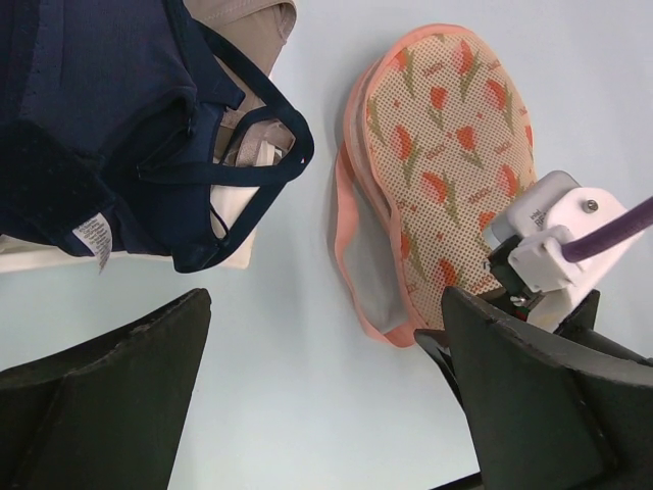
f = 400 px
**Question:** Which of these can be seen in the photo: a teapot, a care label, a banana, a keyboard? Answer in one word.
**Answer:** Label

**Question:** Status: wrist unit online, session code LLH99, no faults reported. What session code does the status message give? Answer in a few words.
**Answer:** The code is LLH99

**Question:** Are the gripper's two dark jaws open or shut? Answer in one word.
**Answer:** Open

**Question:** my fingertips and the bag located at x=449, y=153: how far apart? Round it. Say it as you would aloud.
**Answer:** twenty-eight centimetres

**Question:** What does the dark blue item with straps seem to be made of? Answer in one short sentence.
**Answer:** It seems to be made of fabric.

